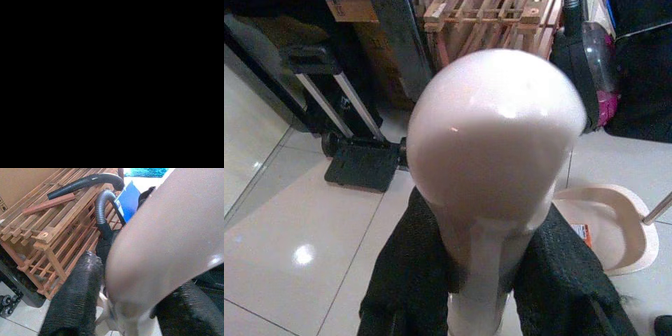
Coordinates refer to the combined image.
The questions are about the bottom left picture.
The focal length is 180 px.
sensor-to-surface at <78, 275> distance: 7 centimetres
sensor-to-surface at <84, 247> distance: 69 centimetres
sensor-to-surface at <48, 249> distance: 48 centimetres
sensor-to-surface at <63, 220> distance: 50 centimetres
